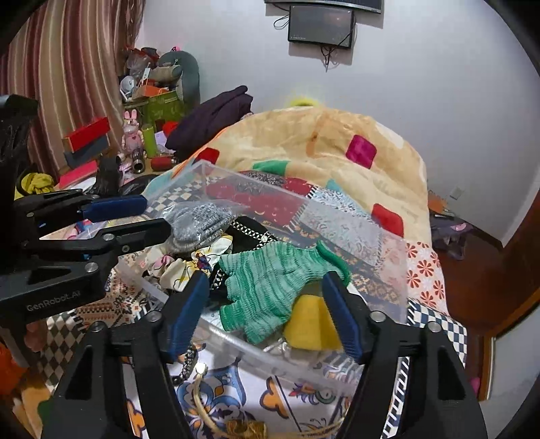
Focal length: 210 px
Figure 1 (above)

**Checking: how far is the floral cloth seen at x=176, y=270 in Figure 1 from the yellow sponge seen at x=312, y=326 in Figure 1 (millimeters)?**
113 mm

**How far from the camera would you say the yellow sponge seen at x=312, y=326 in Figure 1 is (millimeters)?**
122 mm

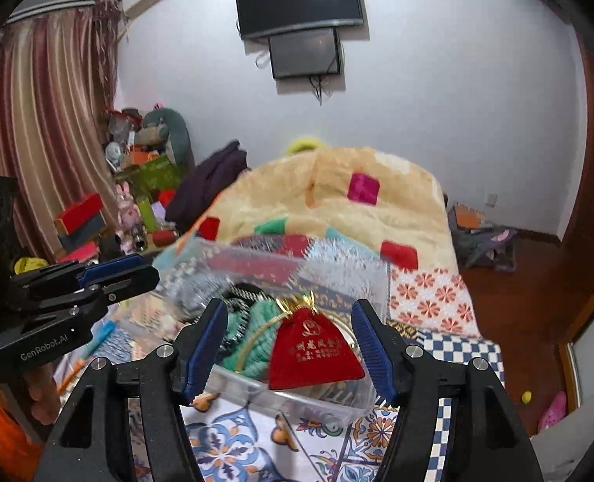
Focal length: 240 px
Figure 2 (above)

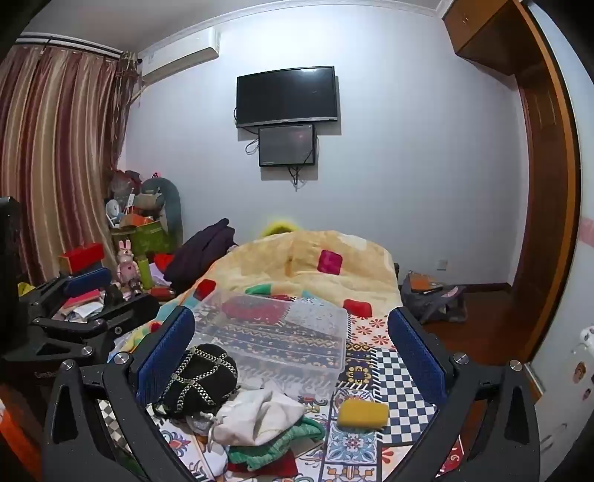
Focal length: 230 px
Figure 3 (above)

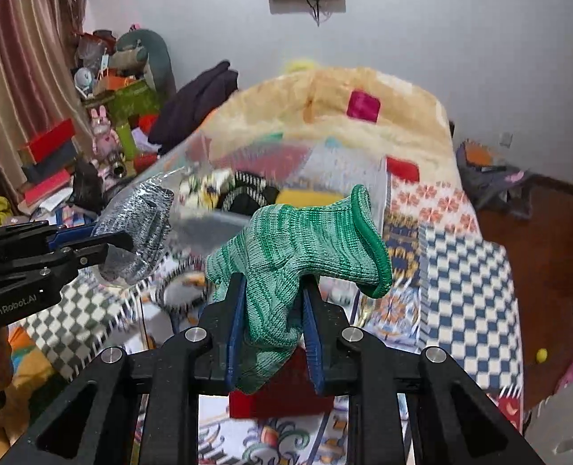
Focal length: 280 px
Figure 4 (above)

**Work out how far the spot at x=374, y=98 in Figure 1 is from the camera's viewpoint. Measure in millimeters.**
1001 mm

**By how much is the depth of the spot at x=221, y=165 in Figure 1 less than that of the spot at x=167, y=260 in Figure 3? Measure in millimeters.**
579 mm

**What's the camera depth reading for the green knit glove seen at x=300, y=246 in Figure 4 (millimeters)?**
114 mm

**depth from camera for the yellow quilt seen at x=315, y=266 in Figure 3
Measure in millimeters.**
815 mm

